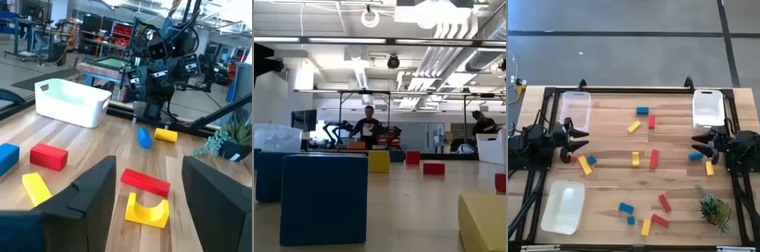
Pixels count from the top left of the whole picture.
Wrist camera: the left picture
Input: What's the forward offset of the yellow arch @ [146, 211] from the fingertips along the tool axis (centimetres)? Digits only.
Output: 18.8
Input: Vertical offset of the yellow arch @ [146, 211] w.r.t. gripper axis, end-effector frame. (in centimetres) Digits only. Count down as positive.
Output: 18.4
